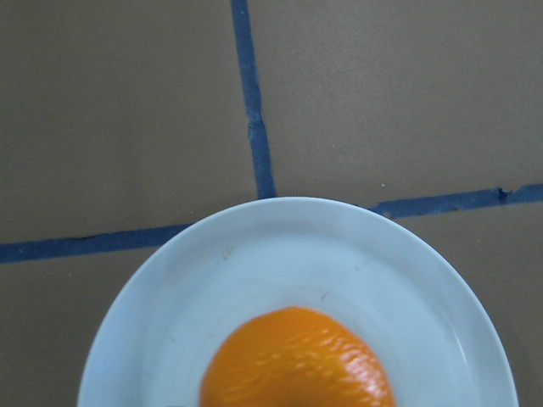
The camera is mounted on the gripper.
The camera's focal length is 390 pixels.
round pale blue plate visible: yes
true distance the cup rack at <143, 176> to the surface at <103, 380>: no cup rack in this image
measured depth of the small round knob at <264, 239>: small round knob not visible
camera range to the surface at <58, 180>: 0.207 m
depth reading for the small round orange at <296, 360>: 0.171 m
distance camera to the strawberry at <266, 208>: not in this picture
